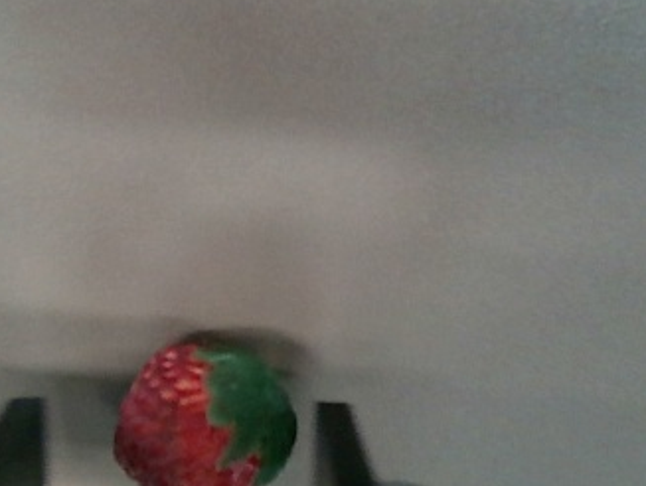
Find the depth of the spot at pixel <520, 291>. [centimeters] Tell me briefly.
It's about 15.9 centimeters away.
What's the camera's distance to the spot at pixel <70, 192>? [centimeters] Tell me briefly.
Maybe 14.0 centimeters.
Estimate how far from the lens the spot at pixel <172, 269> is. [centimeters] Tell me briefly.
The spot at pixel <172, 269> sits about 14.9 centimeters away.
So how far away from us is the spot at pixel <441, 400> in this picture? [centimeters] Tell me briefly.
About 16.7 centimeters.
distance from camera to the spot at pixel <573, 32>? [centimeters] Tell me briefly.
About 13.8 centimeters.
